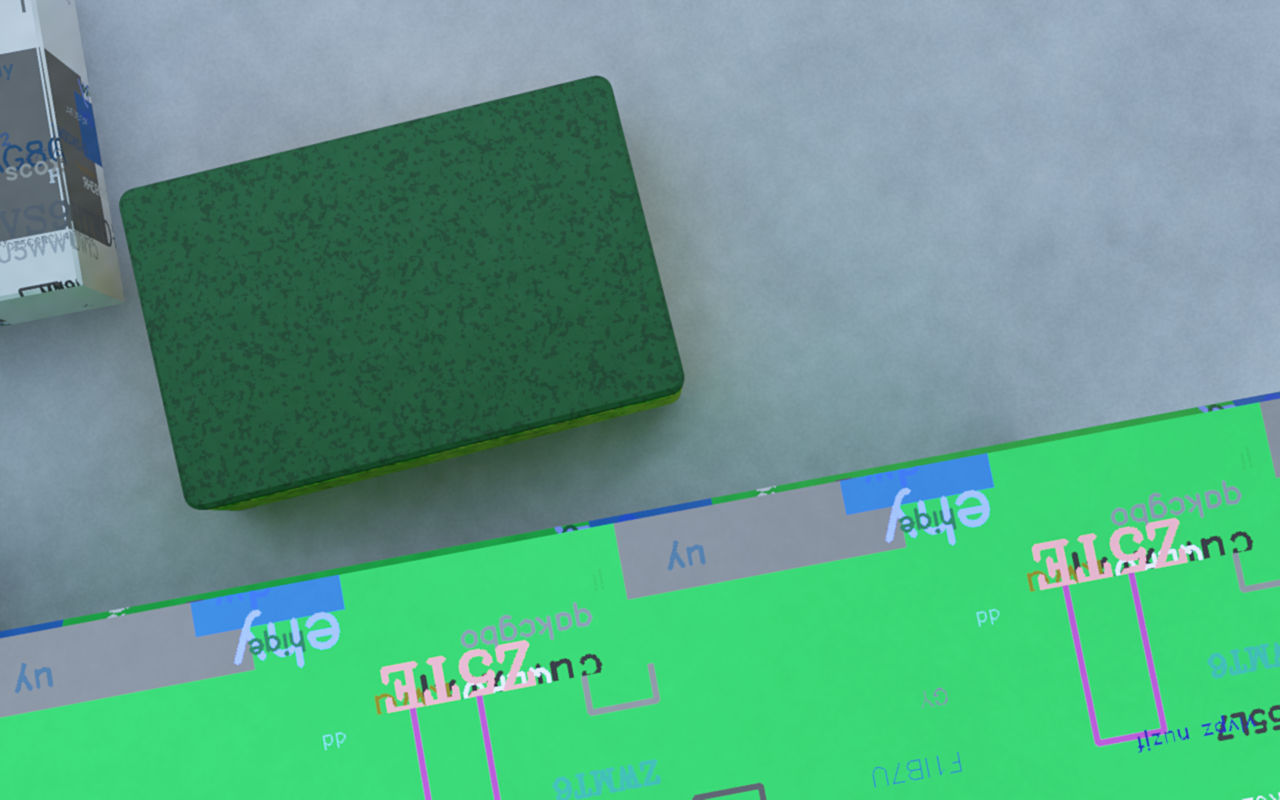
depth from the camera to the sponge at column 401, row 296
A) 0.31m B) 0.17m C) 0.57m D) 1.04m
A
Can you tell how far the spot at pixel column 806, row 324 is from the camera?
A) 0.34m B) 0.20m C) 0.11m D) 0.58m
A
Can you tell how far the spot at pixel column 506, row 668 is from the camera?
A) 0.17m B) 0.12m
A
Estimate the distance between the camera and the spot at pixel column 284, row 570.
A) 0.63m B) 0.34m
B
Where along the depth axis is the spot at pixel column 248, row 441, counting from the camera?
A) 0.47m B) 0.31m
B
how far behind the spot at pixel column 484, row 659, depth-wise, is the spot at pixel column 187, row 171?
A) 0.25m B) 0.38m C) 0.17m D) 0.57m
C
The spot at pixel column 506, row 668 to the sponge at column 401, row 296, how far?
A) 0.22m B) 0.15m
B
